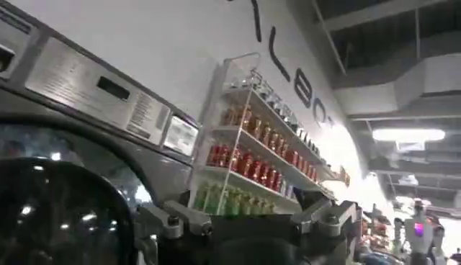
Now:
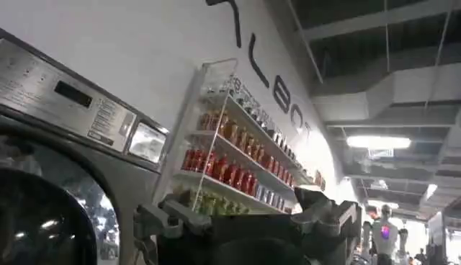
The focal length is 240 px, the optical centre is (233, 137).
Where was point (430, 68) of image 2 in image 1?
out of view
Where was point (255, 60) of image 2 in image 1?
[275, 54]
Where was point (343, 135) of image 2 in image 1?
[368, 129]
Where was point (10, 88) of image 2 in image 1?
[59, 84]
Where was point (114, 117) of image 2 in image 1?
[150, 111]
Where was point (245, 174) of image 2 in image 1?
[269, 170]
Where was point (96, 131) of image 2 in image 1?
[134, 125]
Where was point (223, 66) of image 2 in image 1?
[244, 61]
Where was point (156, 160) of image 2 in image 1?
[189, 154]
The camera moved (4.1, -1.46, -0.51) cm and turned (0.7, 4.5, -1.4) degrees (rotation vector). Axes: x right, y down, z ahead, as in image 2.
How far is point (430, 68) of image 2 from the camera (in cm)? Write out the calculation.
Same point in image 1: out of view, so can't triangulate
Depth by eye: about 350.1 cm
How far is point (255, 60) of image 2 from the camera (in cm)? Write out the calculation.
Same point in image 1: (275, 54)
Lens distortion: small
Corrected for the turn = (275, 54) rotated by (-0.7, -4.5, 1.4) degrees = (258, 59)
Parallax in x = 258 - 255 = 3 px, too small to triangulate
Depth by eye: about 286.7 cm
